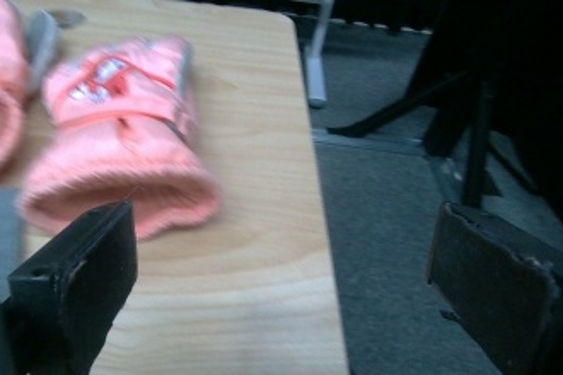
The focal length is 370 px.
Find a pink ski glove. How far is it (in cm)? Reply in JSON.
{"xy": [118, 155], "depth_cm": 16.9}
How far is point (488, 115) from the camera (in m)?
1.03
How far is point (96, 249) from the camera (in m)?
0.07
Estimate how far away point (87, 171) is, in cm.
16.5
